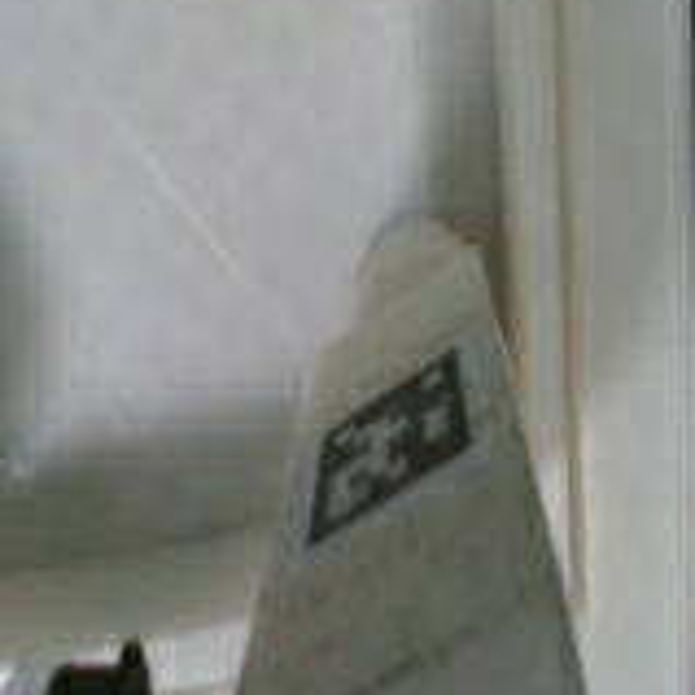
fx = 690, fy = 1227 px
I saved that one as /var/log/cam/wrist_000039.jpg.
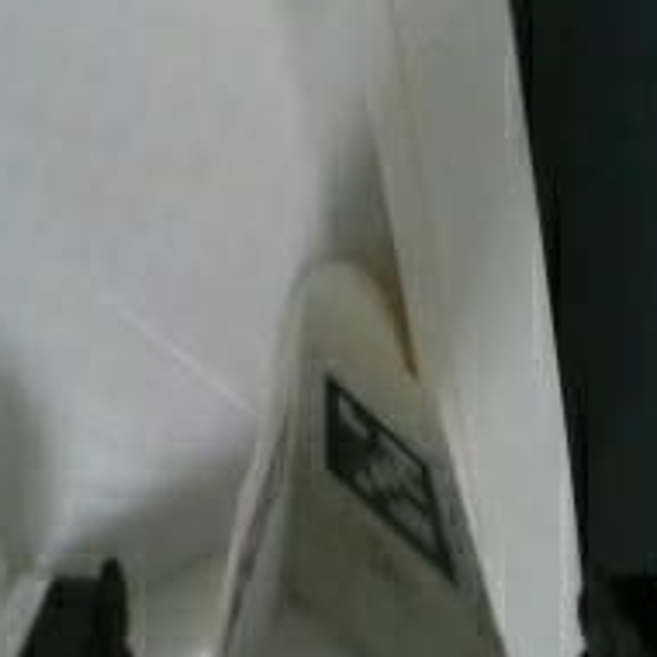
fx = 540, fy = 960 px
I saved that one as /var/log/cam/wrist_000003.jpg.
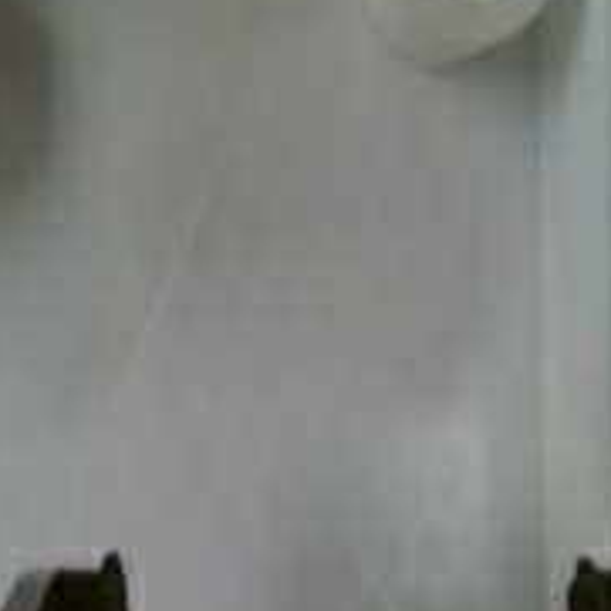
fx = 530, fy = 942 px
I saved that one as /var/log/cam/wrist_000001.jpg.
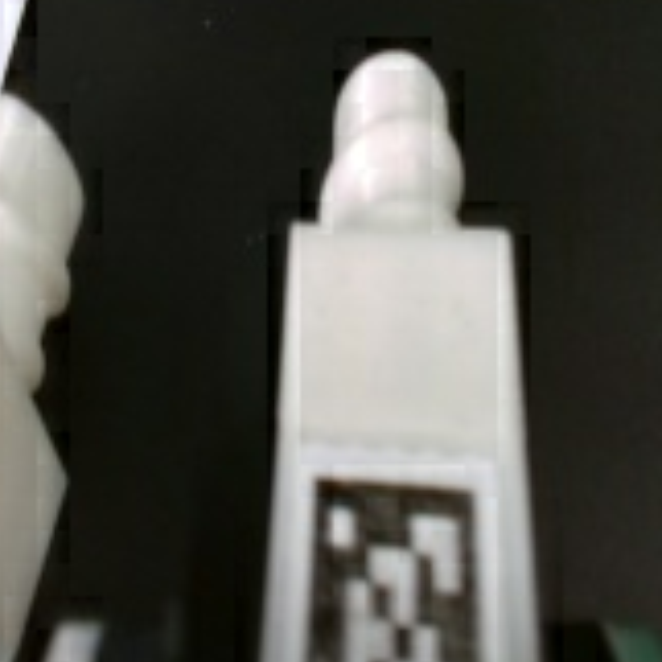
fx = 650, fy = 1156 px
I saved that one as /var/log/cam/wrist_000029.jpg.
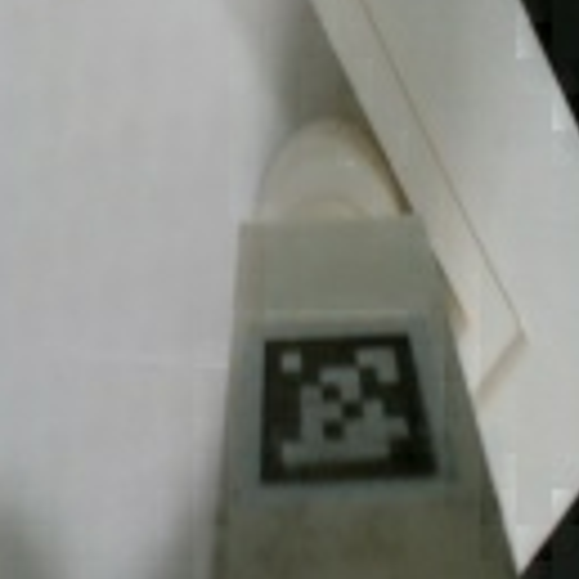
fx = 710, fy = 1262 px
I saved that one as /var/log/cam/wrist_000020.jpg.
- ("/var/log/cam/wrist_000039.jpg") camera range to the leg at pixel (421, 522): 2.8 inches
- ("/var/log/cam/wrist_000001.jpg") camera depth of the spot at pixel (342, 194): 4.3 inches
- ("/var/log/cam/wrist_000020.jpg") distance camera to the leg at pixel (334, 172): 5.5 inches
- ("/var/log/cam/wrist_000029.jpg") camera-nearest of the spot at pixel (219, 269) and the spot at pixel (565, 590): The spot at pixel (565, 590)
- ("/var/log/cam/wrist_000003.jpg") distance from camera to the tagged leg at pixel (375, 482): 3.2 inches
